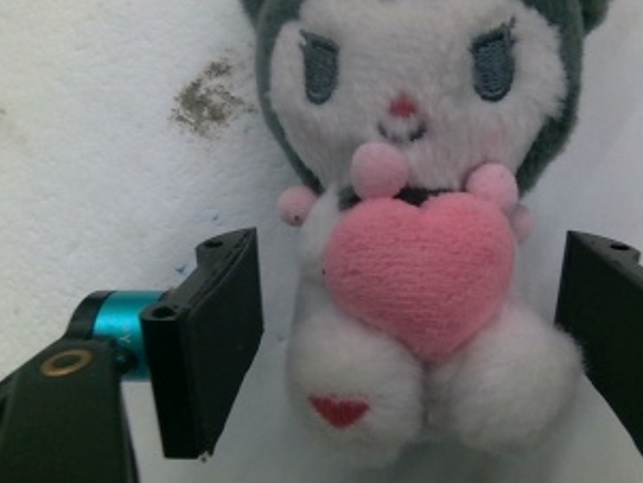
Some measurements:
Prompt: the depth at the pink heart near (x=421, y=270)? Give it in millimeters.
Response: 66

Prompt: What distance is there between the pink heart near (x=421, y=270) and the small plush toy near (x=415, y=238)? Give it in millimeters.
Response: 5

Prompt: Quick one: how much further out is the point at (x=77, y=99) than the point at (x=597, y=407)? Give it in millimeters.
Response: 30

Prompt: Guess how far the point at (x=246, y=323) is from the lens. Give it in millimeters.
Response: 91

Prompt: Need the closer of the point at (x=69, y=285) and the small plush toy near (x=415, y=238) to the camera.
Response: small plush toy near (x=415, y=238)

